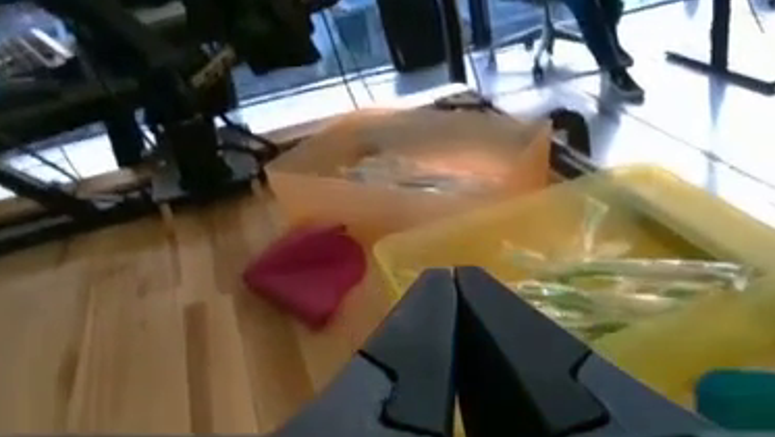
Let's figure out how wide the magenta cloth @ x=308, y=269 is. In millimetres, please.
89mm.
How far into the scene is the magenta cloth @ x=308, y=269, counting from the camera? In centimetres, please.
61.0cm.
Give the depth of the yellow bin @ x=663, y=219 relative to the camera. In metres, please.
0.564m.
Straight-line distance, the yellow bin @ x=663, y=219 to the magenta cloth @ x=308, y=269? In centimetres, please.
31.2cm.
